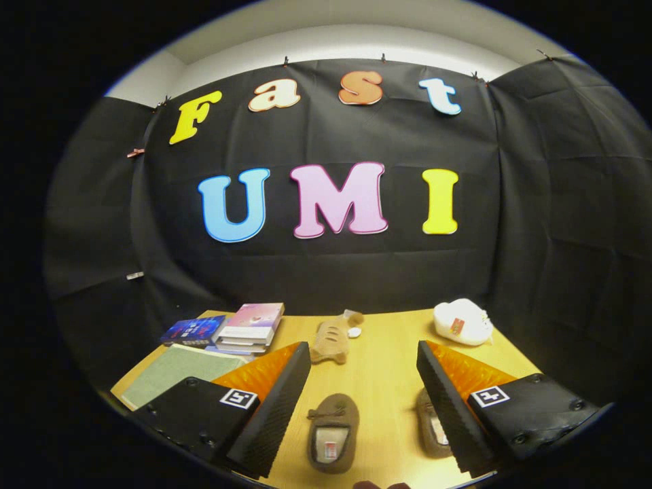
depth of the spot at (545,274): 52.8cm
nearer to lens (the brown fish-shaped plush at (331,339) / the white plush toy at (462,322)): The white plush toy
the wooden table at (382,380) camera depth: 41.6cm
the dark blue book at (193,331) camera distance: 60.1cm
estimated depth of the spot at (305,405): 35.9cm
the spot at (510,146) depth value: 64.0cm
